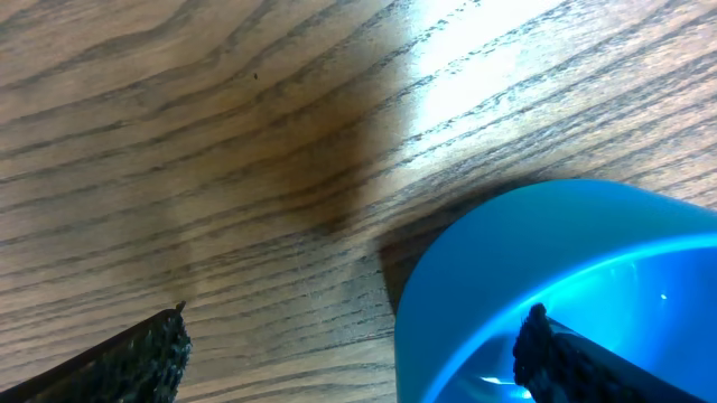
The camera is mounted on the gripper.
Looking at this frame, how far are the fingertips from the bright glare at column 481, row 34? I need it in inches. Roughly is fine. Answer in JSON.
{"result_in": 3}
